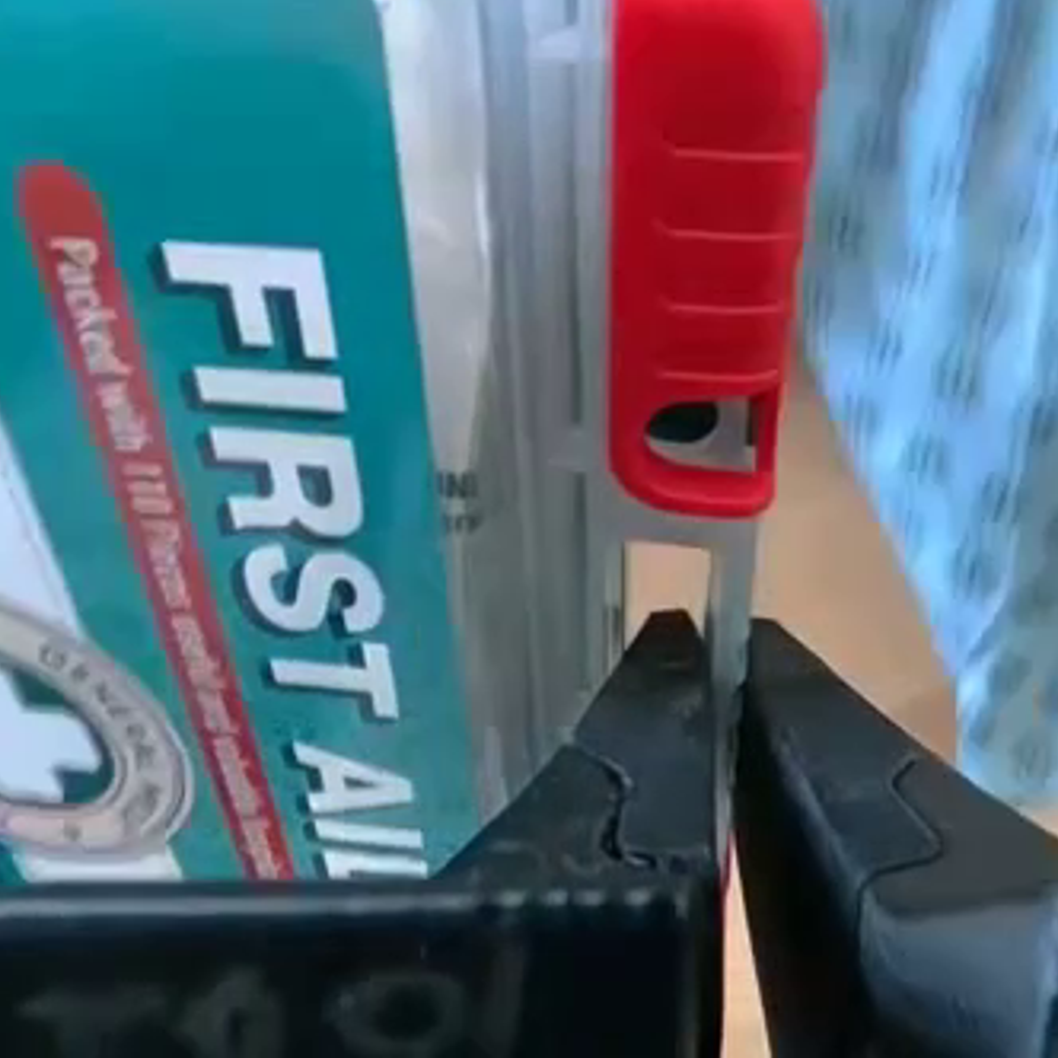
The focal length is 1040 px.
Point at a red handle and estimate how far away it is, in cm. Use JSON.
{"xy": [712, 7], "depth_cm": 6.4}
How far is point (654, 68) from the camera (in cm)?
6.6
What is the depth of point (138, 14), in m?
0.073
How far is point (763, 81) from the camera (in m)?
0.066
